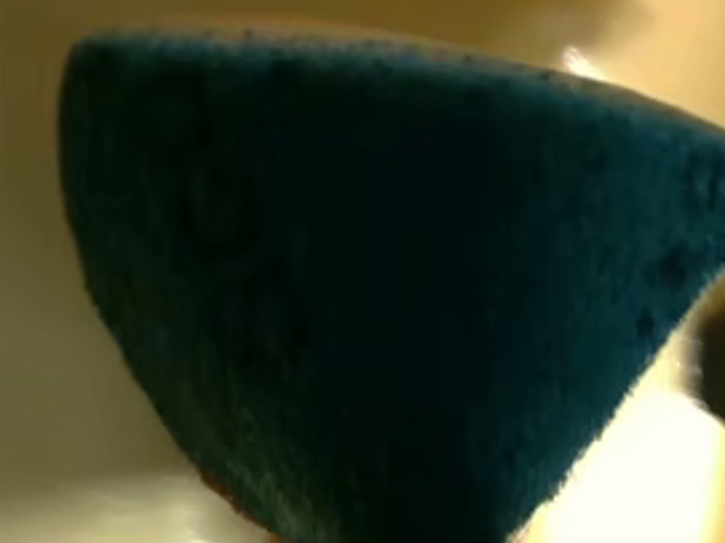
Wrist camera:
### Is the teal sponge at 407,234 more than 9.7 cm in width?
no

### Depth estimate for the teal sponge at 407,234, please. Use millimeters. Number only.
73

